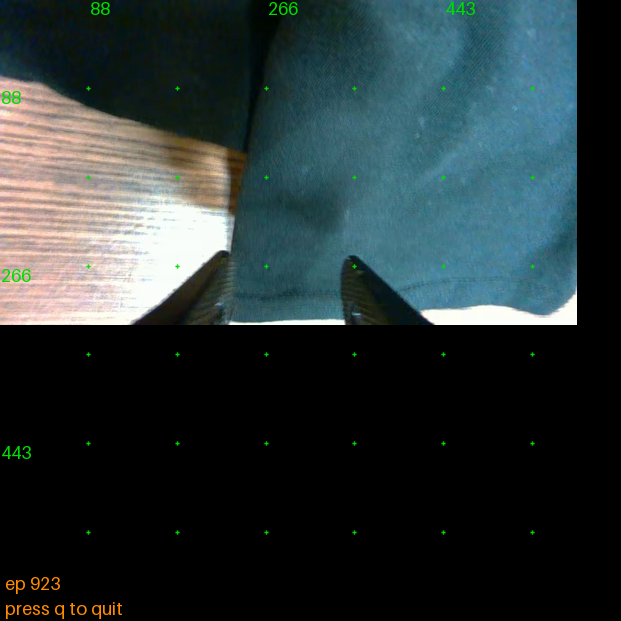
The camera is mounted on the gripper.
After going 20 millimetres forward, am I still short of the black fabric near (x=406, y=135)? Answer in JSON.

{"answer": true}

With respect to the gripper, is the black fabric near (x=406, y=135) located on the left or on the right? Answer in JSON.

{"answer": "right"}

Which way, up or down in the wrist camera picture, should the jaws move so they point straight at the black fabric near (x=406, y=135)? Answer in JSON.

{"answer": "up"}

